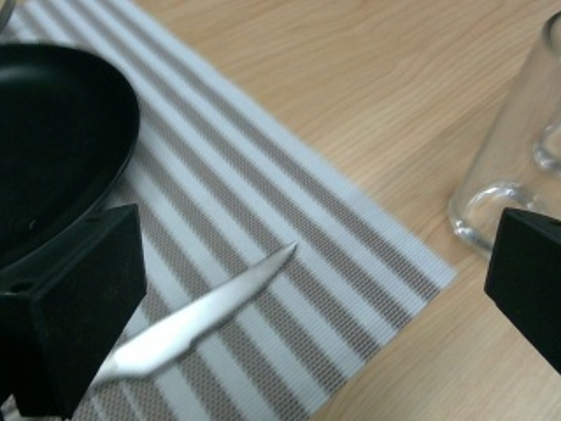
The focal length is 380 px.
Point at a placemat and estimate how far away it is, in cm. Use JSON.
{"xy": [237, 193], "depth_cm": 23.5}
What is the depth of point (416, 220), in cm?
22.3
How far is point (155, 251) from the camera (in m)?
0.213
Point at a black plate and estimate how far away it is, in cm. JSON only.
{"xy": [23, 109], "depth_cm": 26.7}
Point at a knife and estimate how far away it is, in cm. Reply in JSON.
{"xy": [163, 342], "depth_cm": 18.0}
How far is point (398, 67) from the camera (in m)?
0.307
